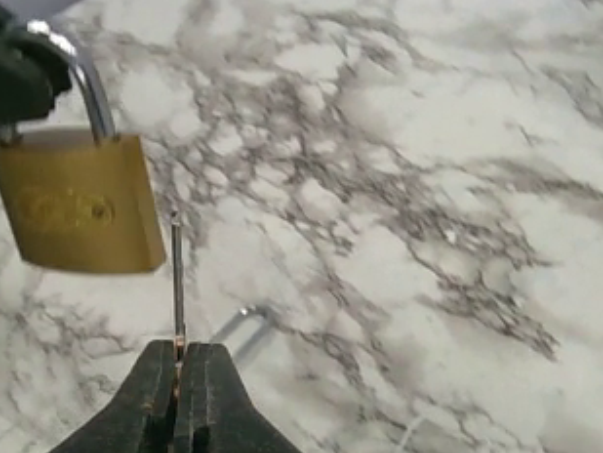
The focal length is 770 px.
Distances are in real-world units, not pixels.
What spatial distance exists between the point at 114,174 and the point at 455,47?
38.7 centimetres

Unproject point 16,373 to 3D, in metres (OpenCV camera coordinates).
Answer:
(-0.161, 0.083, 0.418)

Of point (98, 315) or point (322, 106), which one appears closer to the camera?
point (98, 315)

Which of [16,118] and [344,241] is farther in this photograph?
[344,241]

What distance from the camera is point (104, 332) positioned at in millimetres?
426

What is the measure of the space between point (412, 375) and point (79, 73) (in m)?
0.233

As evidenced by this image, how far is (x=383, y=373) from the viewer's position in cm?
37.5

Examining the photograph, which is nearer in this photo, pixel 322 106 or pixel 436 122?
pixel 436 122

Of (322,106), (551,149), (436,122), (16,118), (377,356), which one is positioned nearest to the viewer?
(16,118)

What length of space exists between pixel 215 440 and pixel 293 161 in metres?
0.408

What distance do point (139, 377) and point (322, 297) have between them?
298mm

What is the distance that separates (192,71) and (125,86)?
54 millimetres

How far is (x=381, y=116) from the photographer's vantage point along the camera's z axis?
0.507m

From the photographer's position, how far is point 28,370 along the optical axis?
16.48 inches

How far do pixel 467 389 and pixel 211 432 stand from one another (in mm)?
285

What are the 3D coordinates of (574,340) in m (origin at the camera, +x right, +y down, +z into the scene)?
(0.126, 0.053, 0.368)

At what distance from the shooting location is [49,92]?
0.197 metres

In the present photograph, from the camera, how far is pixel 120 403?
10.6 centimetres

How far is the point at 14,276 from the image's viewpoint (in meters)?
0.473

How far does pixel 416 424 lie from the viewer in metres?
0.353

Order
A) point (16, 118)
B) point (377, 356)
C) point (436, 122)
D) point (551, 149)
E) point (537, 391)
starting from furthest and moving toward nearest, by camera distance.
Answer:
point (436, 122)
point (551, 149)
point (377, 356)
point (537, 391)
point (16, 118)

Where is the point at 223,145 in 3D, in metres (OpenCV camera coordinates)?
(-0.053, -0.054, 0.519)

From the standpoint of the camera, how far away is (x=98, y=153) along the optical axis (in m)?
0.200
